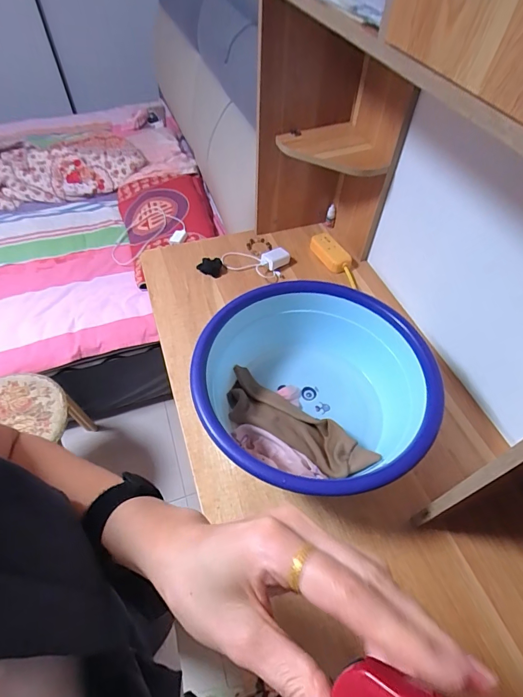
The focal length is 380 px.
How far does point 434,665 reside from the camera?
135 mm

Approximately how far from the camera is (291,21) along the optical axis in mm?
674

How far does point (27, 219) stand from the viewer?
5.425ft

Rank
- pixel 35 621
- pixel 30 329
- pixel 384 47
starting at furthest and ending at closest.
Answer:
pixel 30 329 → pixel 384 47 → pixel 35 621

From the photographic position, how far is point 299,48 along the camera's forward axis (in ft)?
2.334

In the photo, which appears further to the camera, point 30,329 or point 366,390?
point 30,329

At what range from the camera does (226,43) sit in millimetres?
1111

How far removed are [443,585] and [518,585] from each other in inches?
4.29

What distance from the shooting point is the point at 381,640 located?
0.142 metres

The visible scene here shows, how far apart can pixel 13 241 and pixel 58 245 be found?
173 mm

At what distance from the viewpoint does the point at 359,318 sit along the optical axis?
71.3 cm

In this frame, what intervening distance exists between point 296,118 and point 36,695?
935mm

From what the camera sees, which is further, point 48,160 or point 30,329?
point 48,160

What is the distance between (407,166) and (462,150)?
10.0 cm

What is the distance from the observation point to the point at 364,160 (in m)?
0.800

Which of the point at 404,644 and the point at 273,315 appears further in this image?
the point at 273,315

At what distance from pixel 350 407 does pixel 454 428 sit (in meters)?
0.192

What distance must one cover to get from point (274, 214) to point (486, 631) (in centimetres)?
92.9

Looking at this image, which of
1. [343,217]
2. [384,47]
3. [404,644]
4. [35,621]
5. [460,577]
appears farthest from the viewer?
[343,217]

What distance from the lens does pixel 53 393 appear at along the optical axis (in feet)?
3.483

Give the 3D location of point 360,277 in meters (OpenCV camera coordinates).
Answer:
(0.265, -0.189, 1.018)

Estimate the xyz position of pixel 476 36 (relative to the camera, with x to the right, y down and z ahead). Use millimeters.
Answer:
(172, -250, 306)

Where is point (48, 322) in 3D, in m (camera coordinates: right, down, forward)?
(-0.708, -0.087, 1.271)
